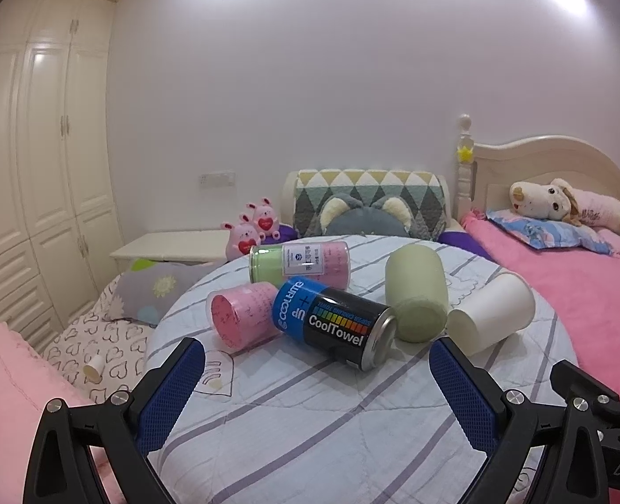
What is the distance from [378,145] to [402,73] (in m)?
0.392

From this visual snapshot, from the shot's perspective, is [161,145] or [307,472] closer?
[307,472]

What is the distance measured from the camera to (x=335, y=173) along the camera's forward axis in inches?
47.54

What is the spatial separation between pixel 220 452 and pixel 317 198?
3.528 feet

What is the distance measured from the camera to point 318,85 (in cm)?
113.3

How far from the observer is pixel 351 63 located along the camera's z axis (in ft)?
3.468

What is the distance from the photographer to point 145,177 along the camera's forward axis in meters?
1.505

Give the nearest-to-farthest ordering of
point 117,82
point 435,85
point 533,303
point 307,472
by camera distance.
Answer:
point 307,472 < point 533,303 < point 435,85 < point 117,82

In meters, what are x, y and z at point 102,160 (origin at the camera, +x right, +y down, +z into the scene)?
(-1.503, -0.677, 1.472)

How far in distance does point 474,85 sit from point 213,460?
153.2 cm

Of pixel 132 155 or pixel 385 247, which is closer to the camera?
pixel 385 247

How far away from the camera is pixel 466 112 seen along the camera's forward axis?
3.378ft

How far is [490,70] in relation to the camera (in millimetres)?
900

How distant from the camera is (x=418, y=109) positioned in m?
1.085

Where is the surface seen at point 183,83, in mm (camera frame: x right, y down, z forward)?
(-731, -971, 1226)

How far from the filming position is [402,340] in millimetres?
268

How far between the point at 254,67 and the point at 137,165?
0.989 meters

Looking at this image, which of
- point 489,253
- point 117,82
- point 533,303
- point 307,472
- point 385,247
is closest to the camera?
point 307,472

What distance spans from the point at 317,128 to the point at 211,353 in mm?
1200

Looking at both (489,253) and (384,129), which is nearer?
(489,253)

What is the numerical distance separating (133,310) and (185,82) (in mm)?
1241

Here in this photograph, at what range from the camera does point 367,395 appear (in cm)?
20.4

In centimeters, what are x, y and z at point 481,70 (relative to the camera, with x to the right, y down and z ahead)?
(83.5, -90.3, 91.6)
